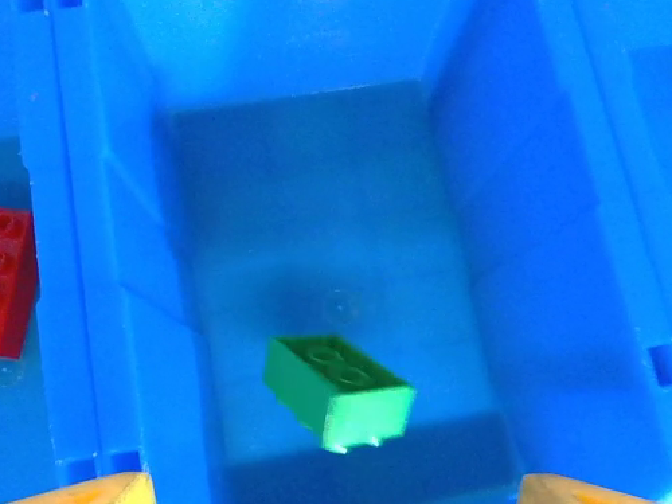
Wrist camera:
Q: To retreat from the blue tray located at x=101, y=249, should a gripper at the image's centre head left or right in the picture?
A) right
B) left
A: A
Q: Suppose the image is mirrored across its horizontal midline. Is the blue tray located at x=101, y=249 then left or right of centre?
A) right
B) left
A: B
